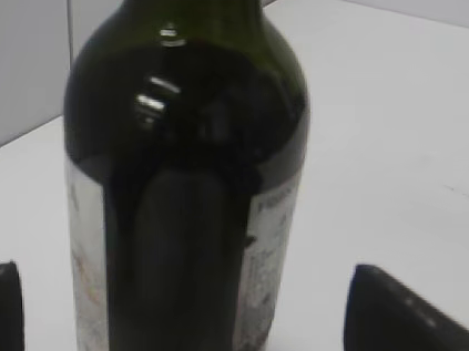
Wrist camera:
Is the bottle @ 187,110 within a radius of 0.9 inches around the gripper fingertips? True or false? False.
